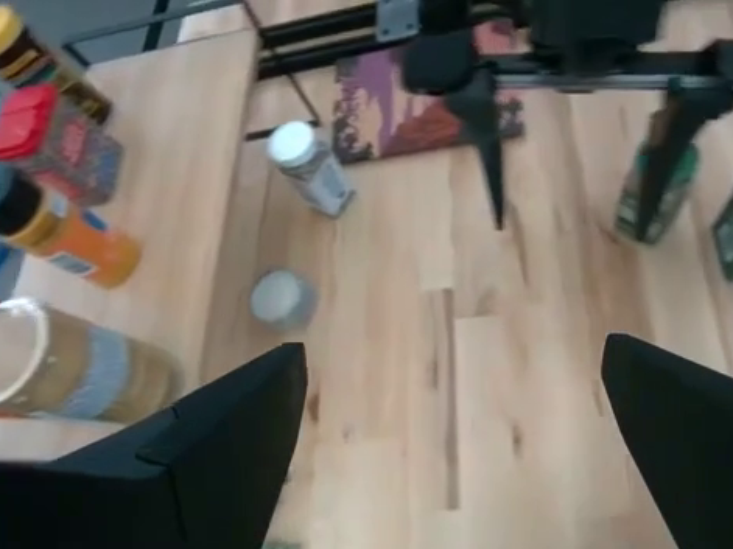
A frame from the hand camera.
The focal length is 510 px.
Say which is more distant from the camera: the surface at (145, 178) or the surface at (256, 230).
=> surface at (256, 230)
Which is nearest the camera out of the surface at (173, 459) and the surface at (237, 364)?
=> surface at (173, 459)
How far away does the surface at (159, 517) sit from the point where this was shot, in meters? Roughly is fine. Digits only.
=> 0.06
